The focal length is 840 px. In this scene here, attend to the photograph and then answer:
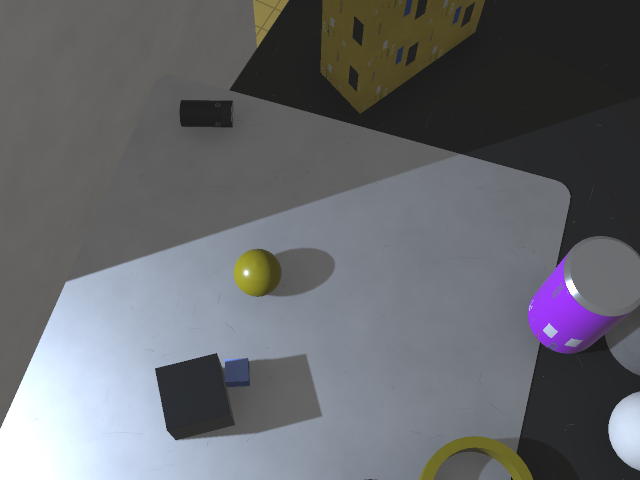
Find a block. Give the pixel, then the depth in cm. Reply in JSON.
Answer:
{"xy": [194, 397], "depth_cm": 68.0}

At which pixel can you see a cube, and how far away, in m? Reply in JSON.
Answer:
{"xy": [237, 372], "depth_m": 0.721}

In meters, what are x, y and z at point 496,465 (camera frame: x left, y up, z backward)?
(-0.149, -0.191, -0.715)

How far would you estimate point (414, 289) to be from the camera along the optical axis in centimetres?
77.3

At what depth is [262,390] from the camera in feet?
2.412

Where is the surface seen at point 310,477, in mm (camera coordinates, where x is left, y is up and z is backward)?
(8, -199, -708)

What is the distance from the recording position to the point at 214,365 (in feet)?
2.265

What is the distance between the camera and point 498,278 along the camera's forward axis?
778 millimetres

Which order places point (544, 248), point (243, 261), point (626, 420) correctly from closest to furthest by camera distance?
point (626, 420), point (243, 261), point (544, 248)

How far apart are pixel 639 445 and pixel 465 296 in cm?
19.3

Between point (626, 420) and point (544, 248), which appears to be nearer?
point (626, 420)

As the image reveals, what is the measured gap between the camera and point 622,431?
0.680 meters

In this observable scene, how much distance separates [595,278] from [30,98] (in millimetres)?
634

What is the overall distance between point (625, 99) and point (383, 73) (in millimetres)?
254

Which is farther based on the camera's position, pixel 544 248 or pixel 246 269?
pixel 544 248

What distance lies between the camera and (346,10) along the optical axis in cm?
72.7

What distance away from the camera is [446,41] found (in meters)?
0.847

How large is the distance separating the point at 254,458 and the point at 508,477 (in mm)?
215

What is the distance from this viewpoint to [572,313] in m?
0.666
